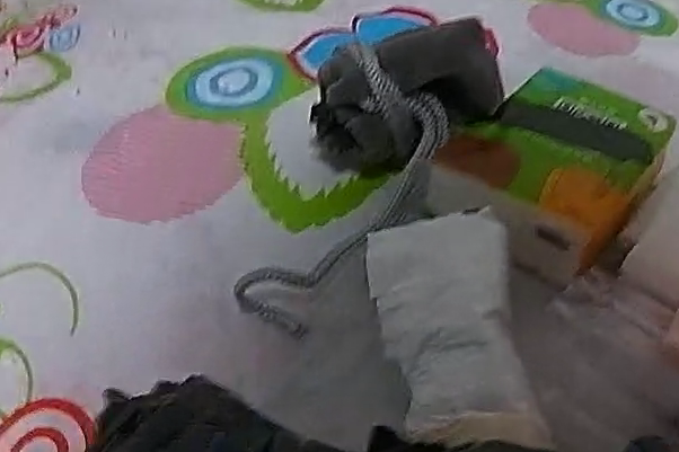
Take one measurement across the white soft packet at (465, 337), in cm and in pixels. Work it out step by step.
Physical size ≈ 3.0 cm
Opposite edges: (385, 356), (510, 328)
Size in the image = √((510 − 385)² + (356 − 328)²) = 128 px
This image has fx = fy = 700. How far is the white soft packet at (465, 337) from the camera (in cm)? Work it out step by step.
Distance = focal length × physical size / size in the image = 700 × 3.0 / 128 = 16.4 cm
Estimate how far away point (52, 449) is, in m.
0.144
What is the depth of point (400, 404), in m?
0.164
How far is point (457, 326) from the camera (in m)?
0.158
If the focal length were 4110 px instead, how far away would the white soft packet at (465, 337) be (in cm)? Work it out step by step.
Distance = focal length × physical size / size in the image = 4110 × 3.0 / 128 = 96.3 cm
